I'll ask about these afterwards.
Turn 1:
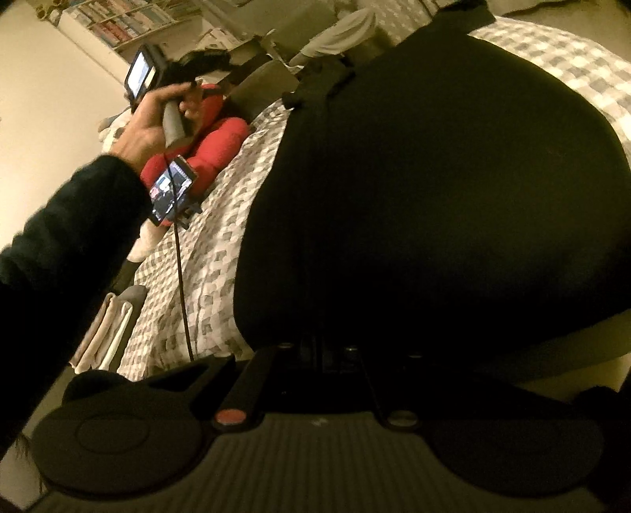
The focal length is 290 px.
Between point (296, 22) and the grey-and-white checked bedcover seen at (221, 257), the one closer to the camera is the grey-and-white checked bedcover seen at (221, 257).
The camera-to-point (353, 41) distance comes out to 114.6 cm.
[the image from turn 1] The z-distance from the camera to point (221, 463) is 4.3 cm.
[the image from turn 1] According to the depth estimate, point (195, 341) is 30.2 cm from the camera.
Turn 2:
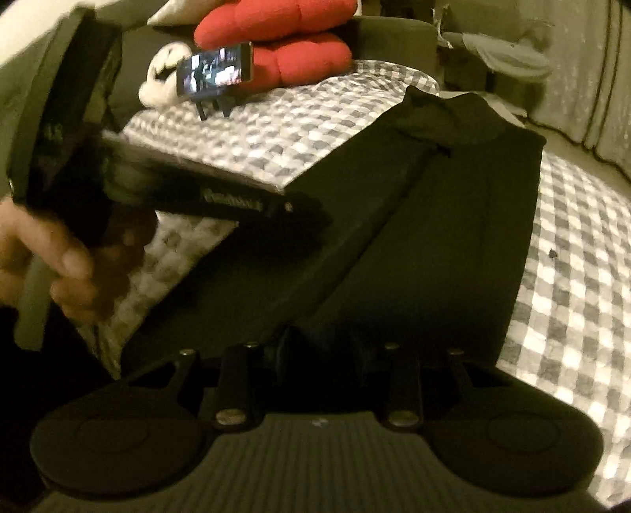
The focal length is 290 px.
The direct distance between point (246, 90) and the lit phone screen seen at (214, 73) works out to 7.9 cm.
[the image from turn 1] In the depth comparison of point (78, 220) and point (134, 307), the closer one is point (78, 220).
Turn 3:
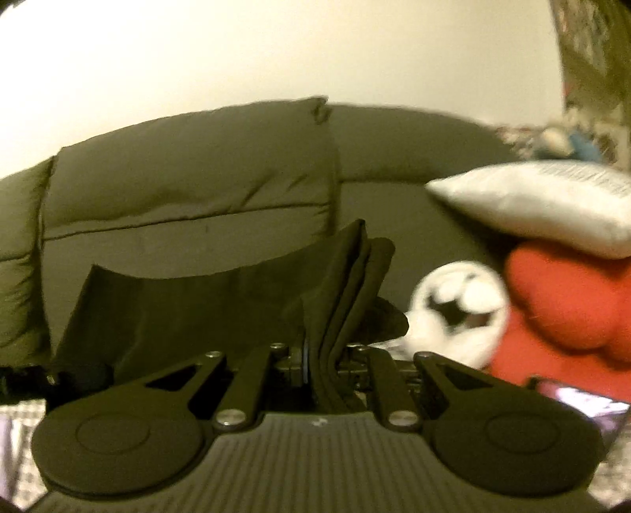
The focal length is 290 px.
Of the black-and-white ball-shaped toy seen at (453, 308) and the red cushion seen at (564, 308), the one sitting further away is the black-and-white ball-shaped toy.
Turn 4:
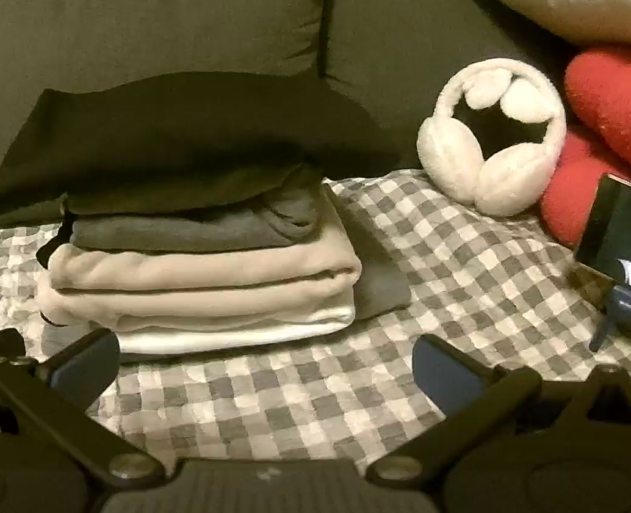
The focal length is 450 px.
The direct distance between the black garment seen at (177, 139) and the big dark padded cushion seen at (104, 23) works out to 31.8 cm.
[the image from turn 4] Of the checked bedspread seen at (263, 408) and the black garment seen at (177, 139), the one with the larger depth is the checked bedspread.
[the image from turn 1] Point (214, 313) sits 29.4 cm from the camera.
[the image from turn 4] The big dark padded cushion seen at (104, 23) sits 40.3 cm from the camera.
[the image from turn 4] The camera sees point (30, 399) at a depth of 7.0 cm.
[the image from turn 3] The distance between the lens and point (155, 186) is 41.9 cm.
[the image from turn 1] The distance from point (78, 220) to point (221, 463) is 31.5 cm.
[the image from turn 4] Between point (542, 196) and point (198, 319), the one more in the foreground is point (198, 319).
